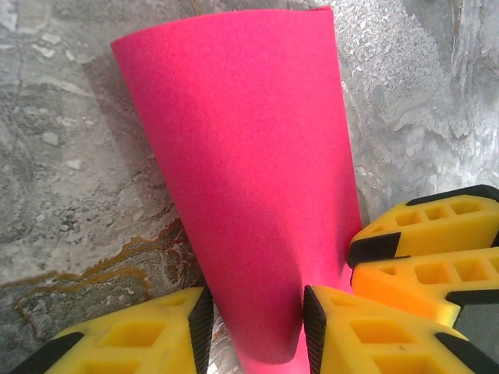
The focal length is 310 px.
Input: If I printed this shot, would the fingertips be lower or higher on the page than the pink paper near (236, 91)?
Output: lower
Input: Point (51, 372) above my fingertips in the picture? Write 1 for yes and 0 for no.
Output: 0
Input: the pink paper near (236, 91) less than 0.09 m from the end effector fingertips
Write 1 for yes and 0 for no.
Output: 1
